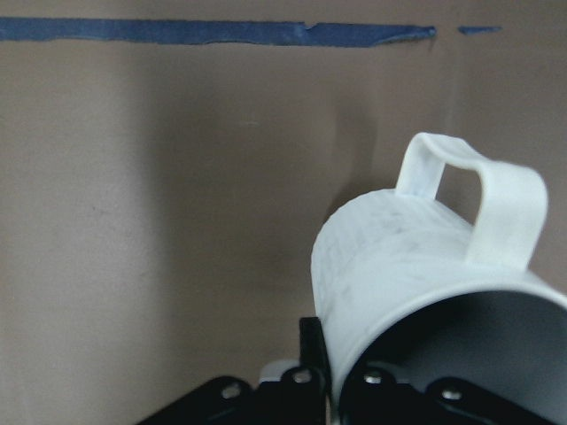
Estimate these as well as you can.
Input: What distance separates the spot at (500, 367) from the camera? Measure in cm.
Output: The spot at (500, 367) appears at a camera distance of 16 cm.
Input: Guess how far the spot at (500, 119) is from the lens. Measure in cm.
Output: The camera is separated from the spot at (500, 119) by 21 cm.
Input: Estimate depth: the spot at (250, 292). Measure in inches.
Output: The depth of the spot at (250, 292) is 9 in.
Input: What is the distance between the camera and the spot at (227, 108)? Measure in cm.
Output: The camera is separated from the spot at (227, 108) by 21 cm.
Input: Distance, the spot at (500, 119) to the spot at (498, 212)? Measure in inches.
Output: As the crow flies, the spot at (500, 119) to the spot at (498, 212) is 4 in.
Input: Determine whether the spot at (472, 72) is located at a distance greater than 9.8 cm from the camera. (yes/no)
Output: yes
